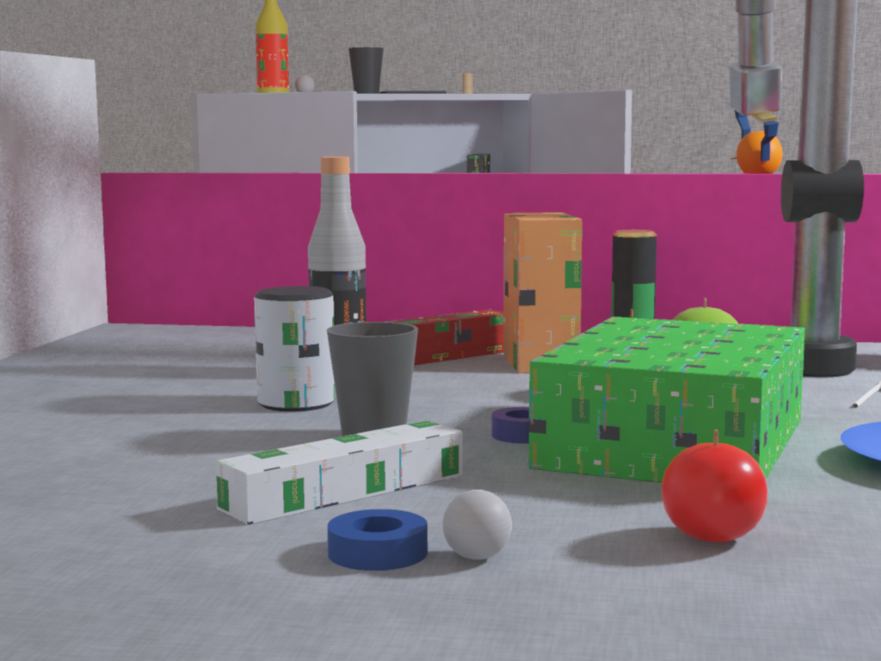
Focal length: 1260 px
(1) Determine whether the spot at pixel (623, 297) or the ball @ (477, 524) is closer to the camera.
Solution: The ball @ (477, 524).
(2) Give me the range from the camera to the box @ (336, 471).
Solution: 88.7 cm.
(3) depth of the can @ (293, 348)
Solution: 116.4 cm.
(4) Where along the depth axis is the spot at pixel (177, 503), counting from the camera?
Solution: 89.8 cm.
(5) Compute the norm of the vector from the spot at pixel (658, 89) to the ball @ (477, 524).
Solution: 348.2 cm.
